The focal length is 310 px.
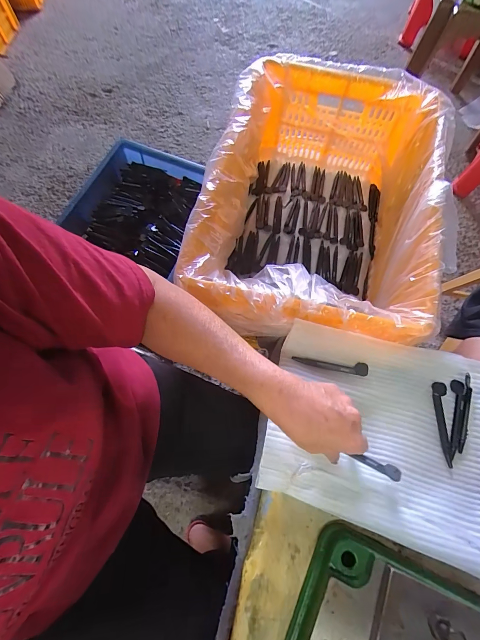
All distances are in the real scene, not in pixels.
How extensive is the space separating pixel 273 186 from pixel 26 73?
1.21 metres

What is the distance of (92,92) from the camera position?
48.81 inches

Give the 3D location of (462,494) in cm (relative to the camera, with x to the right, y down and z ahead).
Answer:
(24.9, 19.4, 34.1)

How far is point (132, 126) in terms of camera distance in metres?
1.19

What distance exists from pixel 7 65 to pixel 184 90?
65.1cm

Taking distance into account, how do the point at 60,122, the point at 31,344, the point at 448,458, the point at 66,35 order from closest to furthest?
the point at 31,344
the point at 448,458
the point at 60,122
the point at 66,35

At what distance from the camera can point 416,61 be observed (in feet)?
3.20

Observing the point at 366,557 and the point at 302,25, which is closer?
the point at 366,557

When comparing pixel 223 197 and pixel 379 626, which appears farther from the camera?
pixel 223 197

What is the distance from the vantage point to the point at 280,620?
12.03 inches

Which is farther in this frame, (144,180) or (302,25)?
(302,25)

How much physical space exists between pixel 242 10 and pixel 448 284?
4.804 feet

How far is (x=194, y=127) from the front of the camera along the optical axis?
1.22m

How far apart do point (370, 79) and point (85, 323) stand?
24.79 inches

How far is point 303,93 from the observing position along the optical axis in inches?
22.80

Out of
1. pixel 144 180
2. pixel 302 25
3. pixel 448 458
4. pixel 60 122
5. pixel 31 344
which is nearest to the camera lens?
pixel 31 344

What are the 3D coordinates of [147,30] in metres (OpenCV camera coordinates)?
(-0.399, -1.251, 1.323)

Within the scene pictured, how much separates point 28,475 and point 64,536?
6.9cm

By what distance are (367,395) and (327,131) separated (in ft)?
1.80

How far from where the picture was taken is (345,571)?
30.1 cm

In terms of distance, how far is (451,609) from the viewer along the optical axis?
10.65 inches

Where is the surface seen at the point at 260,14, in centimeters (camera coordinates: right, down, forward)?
(9.5, -138.3, 138.4)

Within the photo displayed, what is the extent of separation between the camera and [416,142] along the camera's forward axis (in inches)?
21.46
